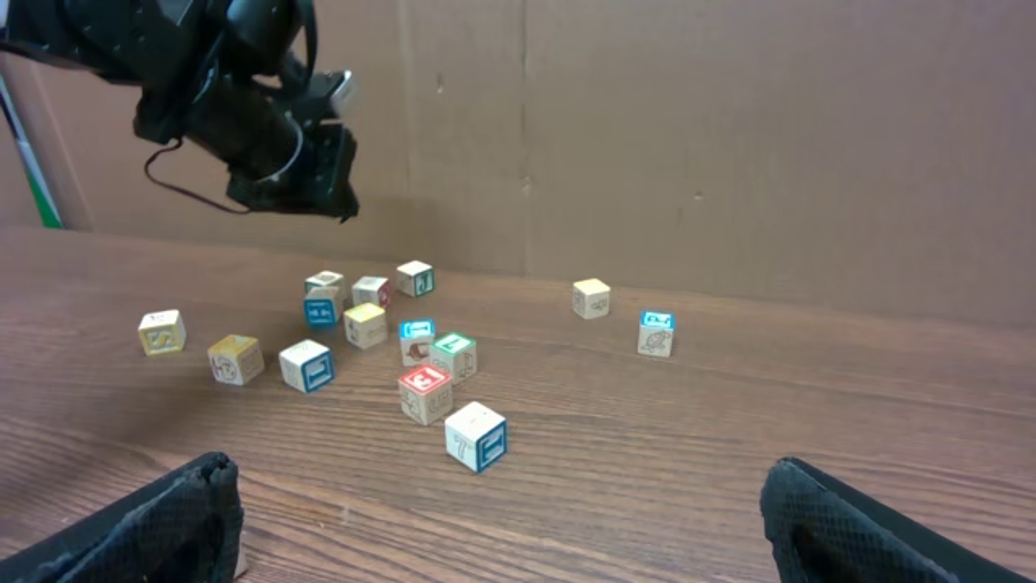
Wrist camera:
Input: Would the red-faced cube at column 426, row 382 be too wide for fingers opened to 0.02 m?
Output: Yes
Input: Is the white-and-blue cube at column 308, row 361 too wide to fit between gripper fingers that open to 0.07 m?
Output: No
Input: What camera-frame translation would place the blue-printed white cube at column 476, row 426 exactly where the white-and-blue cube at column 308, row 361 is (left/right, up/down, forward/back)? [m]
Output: left 0.143; up 0.032; forward 0.078
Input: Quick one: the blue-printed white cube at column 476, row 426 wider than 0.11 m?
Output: No
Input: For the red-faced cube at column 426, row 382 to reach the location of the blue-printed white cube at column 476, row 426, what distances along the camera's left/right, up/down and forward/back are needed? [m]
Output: right 0.041; down 0.021; back 0.048
